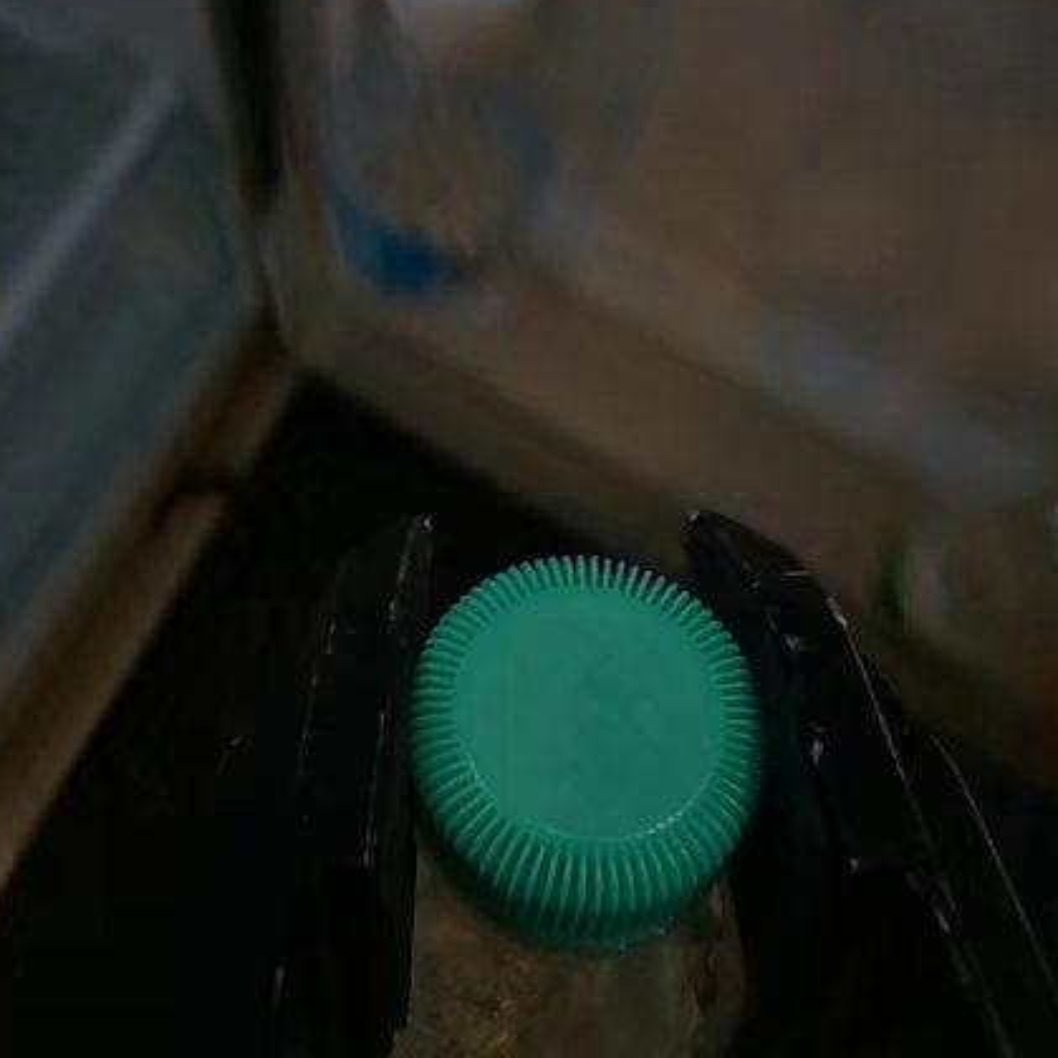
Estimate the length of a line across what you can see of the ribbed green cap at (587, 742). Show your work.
Actual size ≈ 3.1 cm
Edge pixels: (587, 556), (587, 948)
Apparent size = 948 − 556 = 392 px
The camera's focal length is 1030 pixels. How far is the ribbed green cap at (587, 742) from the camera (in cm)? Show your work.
Distance = focal length × actual size / apparent size = 1030 × 3.1 / 392 = 8.1 cm
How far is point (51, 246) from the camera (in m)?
0.41
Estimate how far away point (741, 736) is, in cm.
8.0
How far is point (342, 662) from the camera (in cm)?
8.0
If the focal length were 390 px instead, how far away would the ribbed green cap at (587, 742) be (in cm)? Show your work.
Distance = focal length × actual size / apparent size = 390 × 3.1 / 392 = 3.1 cm
